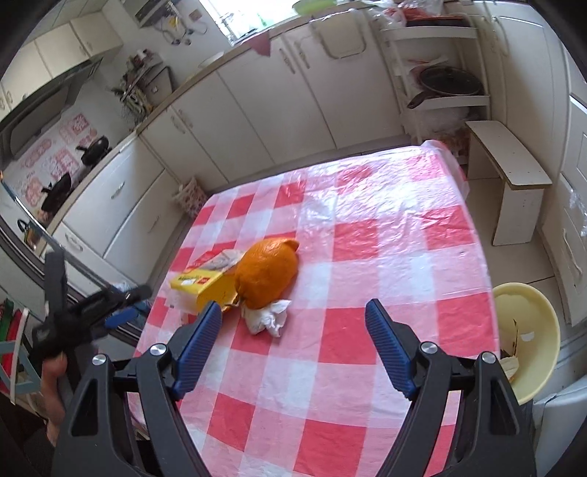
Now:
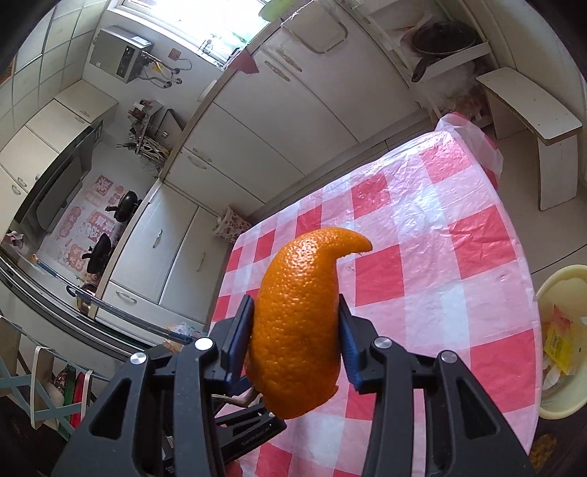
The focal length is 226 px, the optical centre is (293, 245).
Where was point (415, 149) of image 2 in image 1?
[401, 154]
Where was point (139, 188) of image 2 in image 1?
[112, 137]
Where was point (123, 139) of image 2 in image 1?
[113, 83]
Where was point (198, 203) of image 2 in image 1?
[165, 166]
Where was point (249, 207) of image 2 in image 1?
[212, 182]
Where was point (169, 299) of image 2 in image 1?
[114, 255]
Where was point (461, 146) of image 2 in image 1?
[440, 162]
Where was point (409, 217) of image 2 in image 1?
[387, 200]
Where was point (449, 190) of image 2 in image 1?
[425, 188]
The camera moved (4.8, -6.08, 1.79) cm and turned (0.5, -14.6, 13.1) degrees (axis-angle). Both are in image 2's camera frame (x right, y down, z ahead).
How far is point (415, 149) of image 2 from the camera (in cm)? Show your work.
Same point in image 1: (401, 154)
Lens distortion: too large to triangulate
Estimated depth ≈ 25.4 cm
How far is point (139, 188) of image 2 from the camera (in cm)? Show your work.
Same point in image 1: (112, 137)
Lens distortion: too large to triangulate
Estimated depth ≈ 168.0 cm
